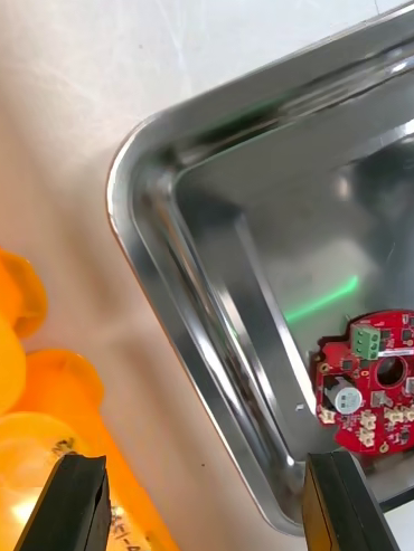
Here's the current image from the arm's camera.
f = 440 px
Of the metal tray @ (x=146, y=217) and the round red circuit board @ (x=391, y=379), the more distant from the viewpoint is the round red circuit board.
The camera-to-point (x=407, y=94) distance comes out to 0.212 m.
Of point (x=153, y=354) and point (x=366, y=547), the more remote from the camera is point (x=153, y=354).
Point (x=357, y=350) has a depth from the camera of 0.245 m.
